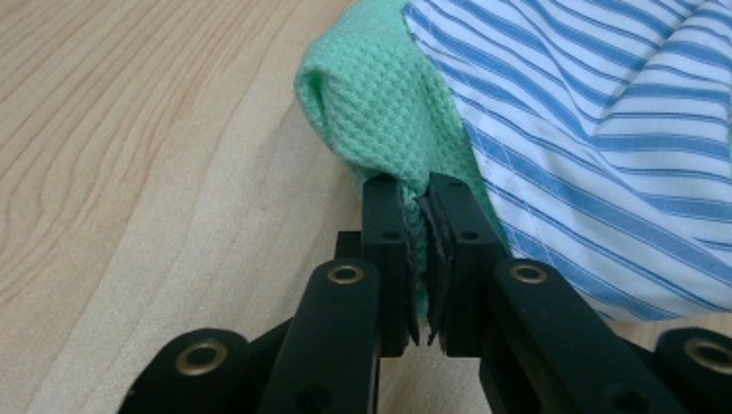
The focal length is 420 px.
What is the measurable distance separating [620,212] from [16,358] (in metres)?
0.14

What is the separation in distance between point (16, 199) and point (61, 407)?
0.06m

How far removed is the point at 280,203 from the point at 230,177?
0.055ft

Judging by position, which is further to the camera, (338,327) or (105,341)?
(105,341)

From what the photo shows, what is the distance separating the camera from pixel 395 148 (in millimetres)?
94

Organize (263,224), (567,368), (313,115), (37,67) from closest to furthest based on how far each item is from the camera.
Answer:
(567,368) < (313,115) < (263,224) < (37,67)

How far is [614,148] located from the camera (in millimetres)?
110

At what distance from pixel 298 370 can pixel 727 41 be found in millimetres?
130

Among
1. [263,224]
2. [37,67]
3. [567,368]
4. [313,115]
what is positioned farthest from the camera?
[37,67]

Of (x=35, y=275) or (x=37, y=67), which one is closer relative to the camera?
(x=35, y=275)

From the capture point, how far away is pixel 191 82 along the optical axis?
0.14 meters

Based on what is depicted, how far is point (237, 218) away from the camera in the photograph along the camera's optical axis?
0.387ft

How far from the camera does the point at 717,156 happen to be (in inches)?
3.70

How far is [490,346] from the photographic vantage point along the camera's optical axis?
0.07 m

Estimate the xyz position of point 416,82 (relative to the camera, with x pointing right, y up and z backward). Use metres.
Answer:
(0.012, 0.028, -0.096)

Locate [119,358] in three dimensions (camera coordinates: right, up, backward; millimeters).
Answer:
(-59, -36, -102)

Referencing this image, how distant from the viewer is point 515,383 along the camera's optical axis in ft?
0.22

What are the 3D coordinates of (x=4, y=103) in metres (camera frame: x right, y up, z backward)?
(-0.109, 0.031, -0.131)

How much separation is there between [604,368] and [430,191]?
54 millimetres

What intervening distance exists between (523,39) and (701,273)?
76 millimetres

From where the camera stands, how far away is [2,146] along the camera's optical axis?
0.12 metres

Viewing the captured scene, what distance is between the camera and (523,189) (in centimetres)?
9.7
